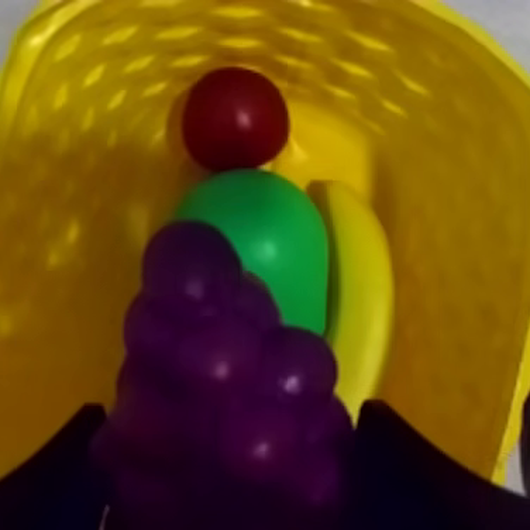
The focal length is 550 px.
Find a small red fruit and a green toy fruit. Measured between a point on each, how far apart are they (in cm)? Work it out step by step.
Small red fruit: at (234, 110), depth ≈ 23.8 cm
Green toy fruit: at (247, 200), depth ≈ 21.7 cm
Offset in the image plane ≈ 4.4 cm
Depth offset = 23.8 - 21.7 = 2.1 cm
Straight-line distance = sqrt(offset in the image plane^2 + depth offset^2) = sqrt(4.4^2 + 2.1^2) = 4.9 cm
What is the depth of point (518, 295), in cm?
16.7
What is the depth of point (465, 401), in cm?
18.1
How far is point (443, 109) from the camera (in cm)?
20.6
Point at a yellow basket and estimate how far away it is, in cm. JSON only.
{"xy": [83, 175], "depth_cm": 24.4}
